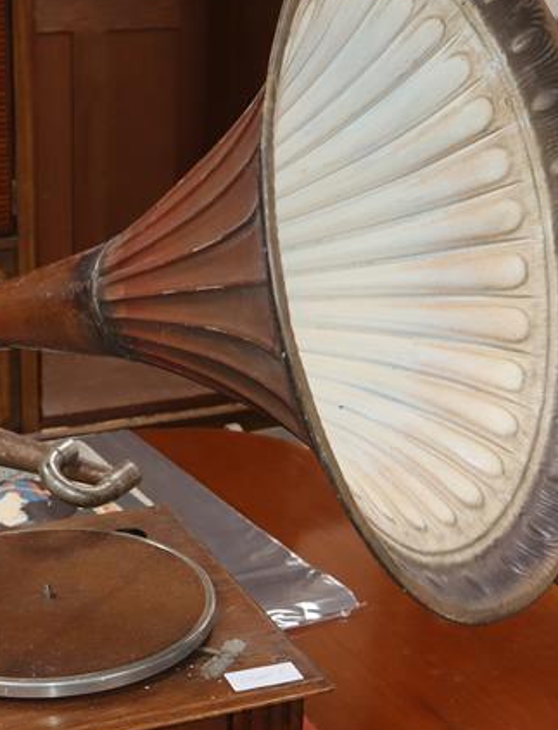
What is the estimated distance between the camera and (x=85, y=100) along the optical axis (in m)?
4.47

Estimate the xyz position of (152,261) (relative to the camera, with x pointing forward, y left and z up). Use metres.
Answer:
(1.16, 0.10, 0.08)

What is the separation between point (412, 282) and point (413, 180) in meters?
0.09

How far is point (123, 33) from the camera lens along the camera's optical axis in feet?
14.6

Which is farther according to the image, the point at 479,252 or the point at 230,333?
the point at 479,252

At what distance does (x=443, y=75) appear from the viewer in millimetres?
1261

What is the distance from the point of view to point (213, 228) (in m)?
1.06

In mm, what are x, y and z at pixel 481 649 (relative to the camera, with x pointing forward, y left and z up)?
(1614, -226, -318)

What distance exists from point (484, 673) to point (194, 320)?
2.19 ft

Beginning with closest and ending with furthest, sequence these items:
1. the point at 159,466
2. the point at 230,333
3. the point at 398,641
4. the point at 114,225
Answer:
the point at 230,333, the point at 398,641, the point at 159,466, the point at 114,225

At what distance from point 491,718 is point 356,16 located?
709 mm

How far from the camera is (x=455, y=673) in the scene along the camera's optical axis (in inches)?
61.4

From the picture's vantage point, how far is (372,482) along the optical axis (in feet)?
4.11

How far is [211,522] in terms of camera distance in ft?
6.10

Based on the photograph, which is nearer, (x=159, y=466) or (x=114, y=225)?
(x=159, y=466)

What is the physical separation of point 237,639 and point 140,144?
357cm

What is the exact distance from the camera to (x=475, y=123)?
49.8 inches

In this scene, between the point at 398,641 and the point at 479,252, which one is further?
the point at 398,641

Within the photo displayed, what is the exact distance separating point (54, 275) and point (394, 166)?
32 centimetres

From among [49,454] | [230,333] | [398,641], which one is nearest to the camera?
[230,333]

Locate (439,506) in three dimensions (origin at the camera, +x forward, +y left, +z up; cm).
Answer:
(125, -14, -12)

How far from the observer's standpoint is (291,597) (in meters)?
1.68

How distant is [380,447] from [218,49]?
3380 mm
